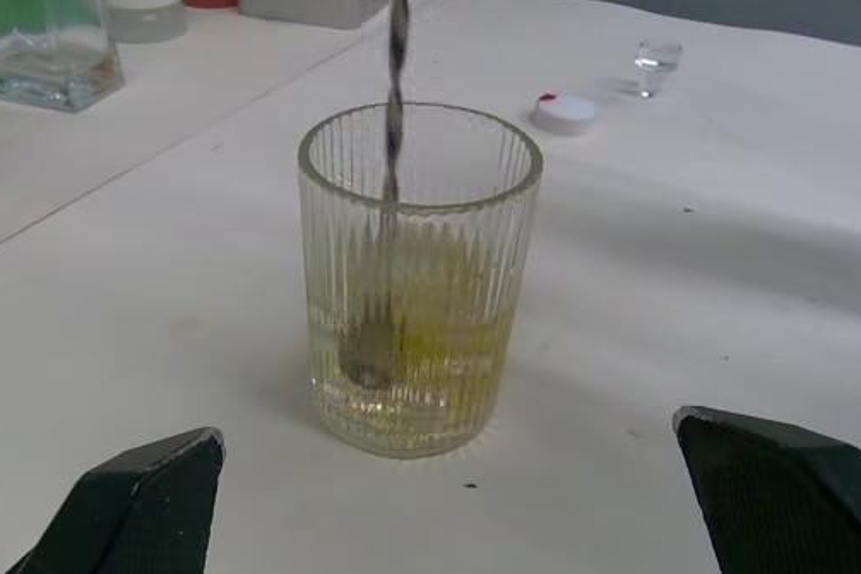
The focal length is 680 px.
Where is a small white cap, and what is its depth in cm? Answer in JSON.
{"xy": [562, 113], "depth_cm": 40.3}
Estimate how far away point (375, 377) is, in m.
0.206
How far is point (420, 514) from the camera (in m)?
0.208
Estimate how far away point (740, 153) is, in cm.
39.3
